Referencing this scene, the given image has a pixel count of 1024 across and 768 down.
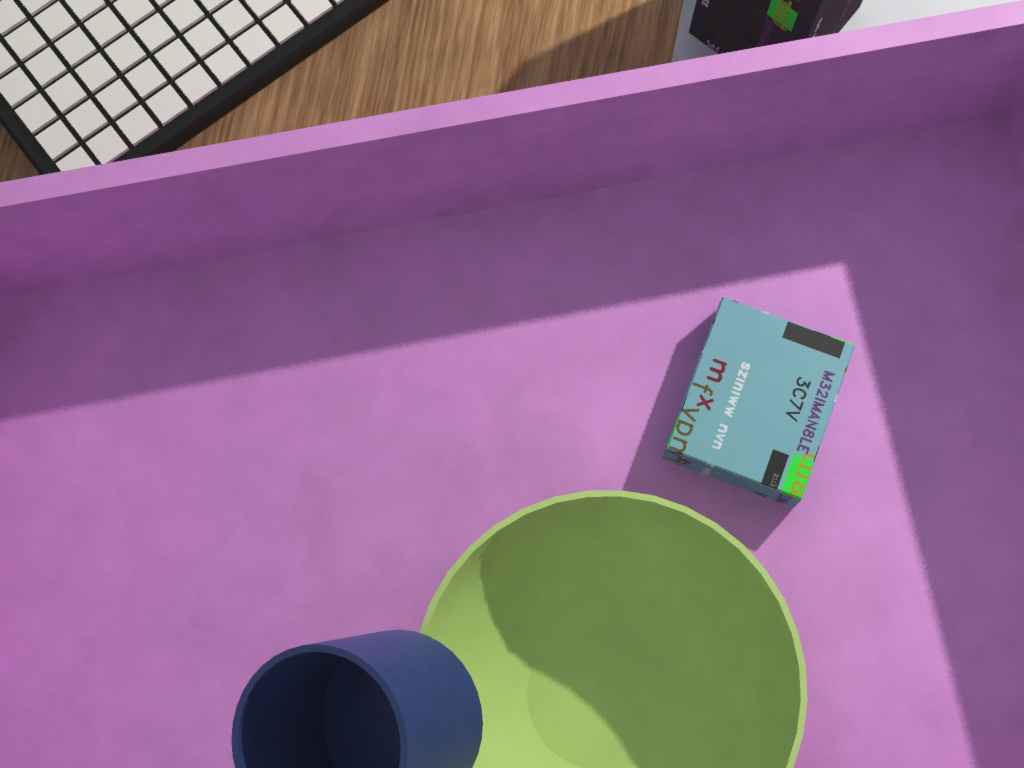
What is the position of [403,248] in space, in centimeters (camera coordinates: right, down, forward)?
(-5.7, -7.1, 89.0)

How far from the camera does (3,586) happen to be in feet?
2.765

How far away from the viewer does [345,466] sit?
0.860m

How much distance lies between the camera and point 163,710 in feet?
2.718

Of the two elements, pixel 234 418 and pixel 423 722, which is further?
pixel 234 418

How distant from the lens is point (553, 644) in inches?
32.86

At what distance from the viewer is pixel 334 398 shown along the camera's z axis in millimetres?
869

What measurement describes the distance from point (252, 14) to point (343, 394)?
0.215 metres

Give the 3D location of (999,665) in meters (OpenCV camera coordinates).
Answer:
(0.241, 0.139, 0.839)

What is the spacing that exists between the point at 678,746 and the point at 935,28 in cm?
36.3

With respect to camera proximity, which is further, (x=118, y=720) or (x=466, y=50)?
(x=466, y=50)

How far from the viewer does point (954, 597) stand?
84.7 centimetres

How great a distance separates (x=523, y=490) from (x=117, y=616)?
211mm

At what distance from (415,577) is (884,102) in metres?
0.337

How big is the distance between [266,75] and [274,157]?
0.143 metres

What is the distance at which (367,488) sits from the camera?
0.857 metres

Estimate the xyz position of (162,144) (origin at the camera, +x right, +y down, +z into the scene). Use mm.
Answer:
(-184, -126, 893)

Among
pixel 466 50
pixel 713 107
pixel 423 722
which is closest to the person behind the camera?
pixel 423 722

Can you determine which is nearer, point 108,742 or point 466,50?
point 108,742

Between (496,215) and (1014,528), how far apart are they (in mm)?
310

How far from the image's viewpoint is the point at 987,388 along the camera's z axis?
874mm

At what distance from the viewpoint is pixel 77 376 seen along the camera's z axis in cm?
87.0

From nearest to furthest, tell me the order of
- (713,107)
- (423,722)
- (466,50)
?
(423,722) → (713,107) → (466,50)
